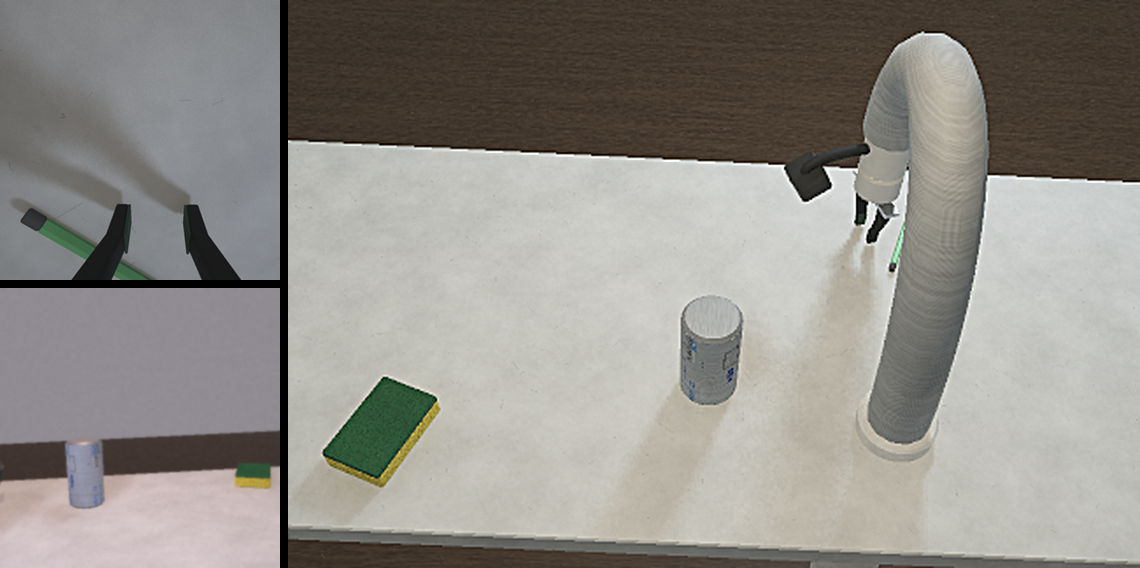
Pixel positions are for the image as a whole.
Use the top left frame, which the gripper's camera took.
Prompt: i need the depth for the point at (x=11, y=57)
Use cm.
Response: From the lens, the point at (x=11, y=57) is about 11.5 centimetres away.

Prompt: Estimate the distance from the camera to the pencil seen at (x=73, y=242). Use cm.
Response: The pencil seen at (x=73, y=242) is at a depth of 14.8 centimetres.

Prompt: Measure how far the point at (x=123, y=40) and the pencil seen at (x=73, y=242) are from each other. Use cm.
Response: A string stretched from the point at (x=123, y=40) to the pencil seen at (x=73, y=242) would measure 11.2 centimetres.

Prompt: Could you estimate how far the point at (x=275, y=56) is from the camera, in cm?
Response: Along the camera's viewing axis, the point at (x=275, y=56) is 10.3 centimetres out.

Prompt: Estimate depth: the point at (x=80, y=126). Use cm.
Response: Along the camera's viewing axis, the point at (x=80, y=126) is 12.5 centimetres out.

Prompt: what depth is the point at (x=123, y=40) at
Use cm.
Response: The point at (x=123, y=40) has a depth from the camera of 10.7 centimetres.

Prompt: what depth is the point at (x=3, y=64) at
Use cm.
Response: The depth of the point at (x=3, y=64) is 11.6 centimetres.

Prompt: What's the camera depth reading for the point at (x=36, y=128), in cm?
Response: Seen from the camera, the point at (x=36, y=128) lies at a depth of 12.8 centimetres.

